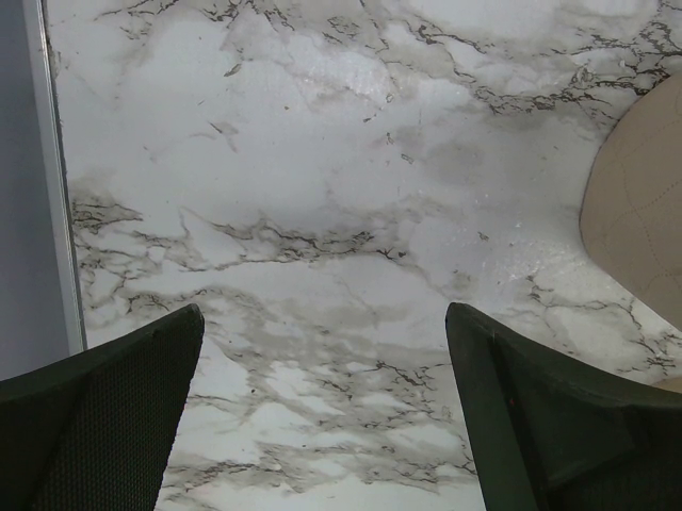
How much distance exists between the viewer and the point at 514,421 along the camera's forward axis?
0.309ft

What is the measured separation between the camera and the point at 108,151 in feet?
0.695

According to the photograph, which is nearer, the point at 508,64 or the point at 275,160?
the point at 508,64

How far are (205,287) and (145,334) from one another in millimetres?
124

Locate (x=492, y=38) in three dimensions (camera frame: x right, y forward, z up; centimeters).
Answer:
(6.4, 17.9, 9.6)

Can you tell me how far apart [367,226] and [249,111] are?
0.079 meters

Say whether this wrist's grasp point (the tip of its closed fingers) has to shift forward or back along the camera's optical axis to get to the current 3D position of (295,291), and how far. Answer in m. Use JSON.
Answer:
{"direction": "forward", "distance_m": 0.077}

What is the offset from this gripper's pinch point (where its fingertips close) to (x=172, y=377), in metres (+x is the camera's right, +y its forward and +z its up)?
(-0.043, -0.028, -0.015)

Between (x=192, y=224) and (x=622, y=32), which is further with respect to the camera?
(x=192, y=224)

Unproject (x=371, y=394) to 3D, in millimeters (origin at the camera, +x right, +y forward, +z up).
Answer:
(15, 242, -77)

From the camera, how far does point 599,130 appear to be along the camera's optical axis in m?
0.186

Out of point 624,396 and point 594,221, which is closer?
point 624,396

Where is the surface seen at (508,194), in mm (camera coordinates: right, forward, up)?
(78, 199, 32)

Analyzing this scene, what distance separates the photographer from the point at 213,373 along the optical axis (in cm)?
24.8

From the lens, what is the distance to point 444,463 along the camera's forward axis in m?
0.253

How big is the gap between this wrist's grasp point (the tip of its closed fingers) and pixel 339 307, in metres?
0.078

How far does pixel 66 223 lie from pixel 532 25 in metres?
0.253

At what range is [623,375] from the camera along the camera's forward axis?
0.222 m

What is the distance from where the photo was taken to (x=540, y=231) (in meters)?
0.203

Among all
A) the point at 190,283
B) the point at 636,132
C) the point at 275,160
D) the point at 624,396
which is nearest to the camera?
the point at 624,396

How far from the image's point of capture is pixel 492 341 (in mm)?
106

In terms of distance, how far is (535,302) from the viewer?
0.214 metres

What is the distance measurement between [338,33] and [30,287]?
226mm

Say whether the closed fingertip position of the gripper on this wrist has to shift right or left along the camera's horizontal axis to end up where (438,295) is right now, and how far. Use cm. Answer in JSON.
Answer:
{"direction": "right", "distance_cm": 5.6}

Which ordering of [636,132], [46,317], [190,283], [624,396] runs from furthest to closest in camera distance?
[46,317] > [190,283] > [636,132] > [624,396]

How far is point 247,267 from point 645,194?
7.05 inches

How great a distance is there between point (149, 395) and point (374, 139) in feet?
0.471
